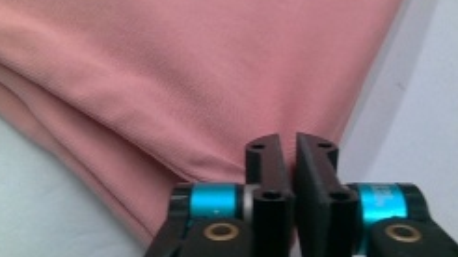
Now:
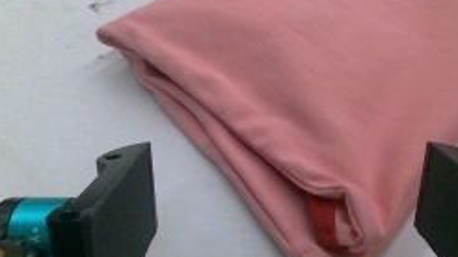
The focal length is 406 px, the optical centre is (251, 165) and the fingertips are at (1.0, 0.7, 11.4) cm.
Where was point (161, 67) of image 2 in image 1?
out of view
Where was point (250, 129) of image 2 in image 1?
[96, 97]
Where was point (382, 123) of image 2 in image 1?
[275, 68]
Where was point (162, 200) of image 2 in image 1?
out of view
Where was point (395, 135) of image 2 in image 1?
[292, 81]
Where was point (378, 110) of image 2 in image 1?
[269, 51]
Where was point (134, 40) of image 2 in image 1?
out of view
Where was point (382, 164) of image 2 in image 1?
[282, 126]
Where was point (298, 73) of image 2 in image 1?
[156, 11]
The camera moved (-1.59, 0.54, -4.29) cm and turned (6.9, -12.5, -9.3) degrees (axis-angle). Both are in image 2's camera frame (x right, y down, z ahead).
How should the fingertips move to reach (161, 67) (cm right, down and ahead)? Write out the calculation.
Same point in image 1: out of view, so can't triangulate
Depth by eye: about 18.0 cm
Right of the camera = (x - centre x) * depth / focal length = (161 - 251) * 18.0 / 406 = -4.0 cm
Down from the camera = (y - centre y) * depth / focal length = (67 - 165) * 18.0 / 406 = -4.3 cm
From the fingertips = (right, down, depth) - fingertips = (-4.0, -4.3, 18.0) - (1.0, 0.7, 11.4) = (-5.0, -5.0, 6.6) cm
Between the fingers? no
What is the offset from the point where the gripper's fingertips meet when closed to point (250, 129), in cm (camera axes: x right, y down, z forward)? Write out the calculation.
Same point in image 1: (96, 97)
Lens distortion: small
With the camera's turn undone = (96, 97) rotated by (-6.9, 12.5, 9.3) degrees = (200, 133)
Shift in x = 200 - 250 = -50 px
Pixels from centre = 200 - 251 = -51 px
Depth = (focal length * move right - pixels from centre * move ahead) / shift = (406 * (-1.59) - (-51) * (-4.29)) / (-50) = (-645.54 - 218.79) / (-50) = -864.33 / (-50) = 17.3 cm
Right of the camera = (x - centre x) * depth / focal length = (250 - 251) * 17.3 / 406 = 0.0 cm
Down from the camera = (y - centre y) * depth / focal length = (129 - 165) * 17.3 / 406 = -1.5 cm
From the fingertips = (right, down, depth) - fingertips = (0.0, -1.5, 17.3) - (1.0, 0.7, 11.4) = (-1.0, -2.2, 5.9) cm
Between the fingers? no
